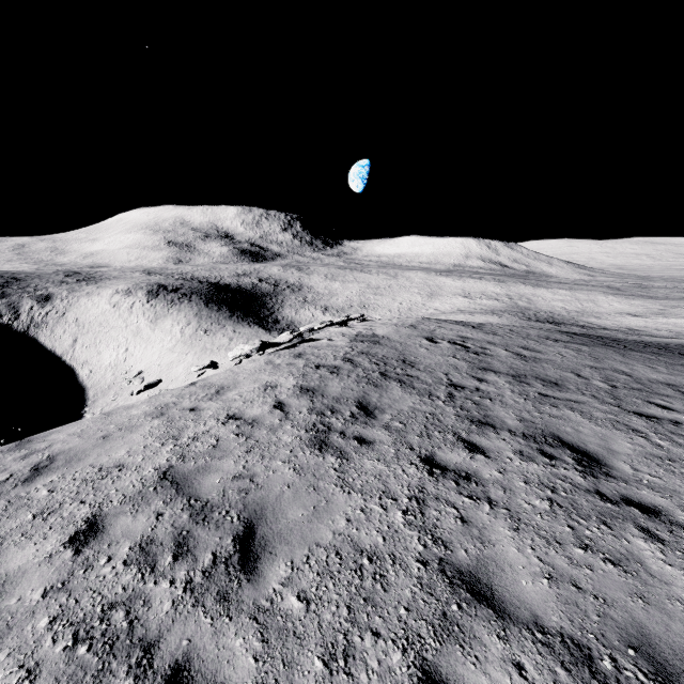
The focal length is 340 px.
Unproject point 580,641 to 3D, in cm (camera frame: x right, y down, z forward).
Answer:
(212, 266, 303)

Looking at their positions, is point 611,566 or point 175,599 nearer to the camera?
point 175,599

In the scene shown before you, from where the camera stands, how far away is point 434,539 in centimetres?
411

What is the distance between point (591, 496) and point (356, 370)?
21.2 ft

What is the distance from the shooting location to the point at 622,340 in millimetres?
18484

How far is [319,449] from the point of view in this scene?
5.99m

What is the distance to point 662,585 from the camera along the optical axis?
142 inches

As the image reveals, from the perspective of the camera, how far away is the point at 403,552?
3918 millimetres

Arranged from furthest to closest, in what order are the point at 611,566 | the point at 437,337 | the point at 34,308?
the point at 34,308
the point at 437,337
the point at 611,566

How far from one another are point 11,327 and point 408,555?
8364cm

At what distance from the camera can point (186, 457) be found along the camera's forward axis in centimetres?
562

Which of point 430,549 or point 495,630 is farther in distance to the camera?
point 430,549

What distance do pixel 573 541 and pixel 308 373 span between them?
23.8ft

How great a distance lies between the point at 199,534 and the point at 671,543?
5.71m

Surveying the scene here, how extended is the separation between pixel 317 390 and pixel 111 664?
20.3ft

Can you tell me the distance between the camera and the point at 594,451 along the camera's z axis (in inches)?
244

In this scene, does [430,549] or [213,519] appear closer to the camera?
[430,549]

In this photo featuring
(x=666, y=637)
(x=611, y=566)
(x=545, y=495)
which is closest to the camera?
(x=666, y=637)

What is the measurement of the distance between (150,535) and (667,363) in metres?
16.4

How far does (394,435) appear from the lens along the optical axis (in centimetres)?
654

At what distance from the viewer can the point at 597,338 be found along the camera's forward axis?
18.5 meters

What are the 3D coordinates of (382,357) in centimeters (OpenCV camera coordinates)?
(139, 54, 1189)

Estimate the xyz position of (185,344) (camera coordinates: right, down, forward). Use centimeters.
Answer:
(-2818, 48, 6156)
